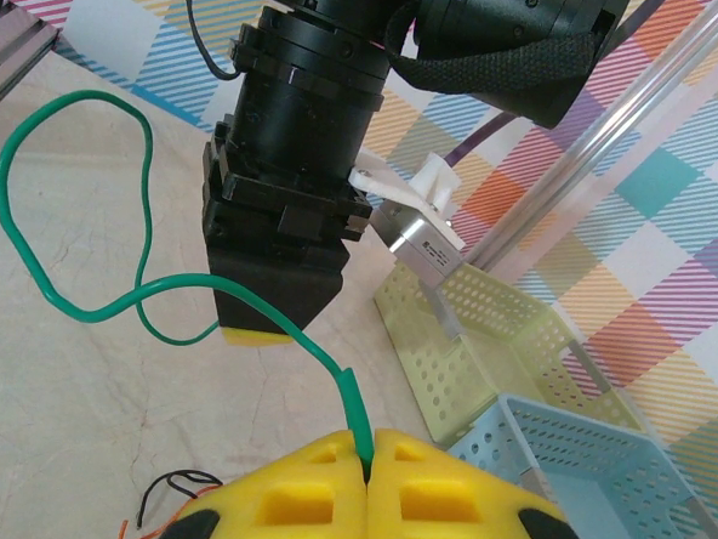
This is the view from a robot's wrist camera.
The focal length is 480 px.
**The surface at column 656, row 75 vs the surface at column 695, row 342, which is nearer the lens?**
The surface at column 695, row 342

**How far is the surface at column 695, row 342 from the surface at column 656, row 75?**
~417mm

**What's the z-distance of the surface at column 456, row 493 from the camera?**
~70mm

**Check whether the distance from the camera to the surface at column 423, row 63 is below 130mm. Write 1 for yes and 0 for no.**
0

**For this image, determine the depth of the surface at column 695, row 75.**
~716mm

**Distance, the surface at column 456, row 493 to the surface at column 423, row 63?**
~147mm

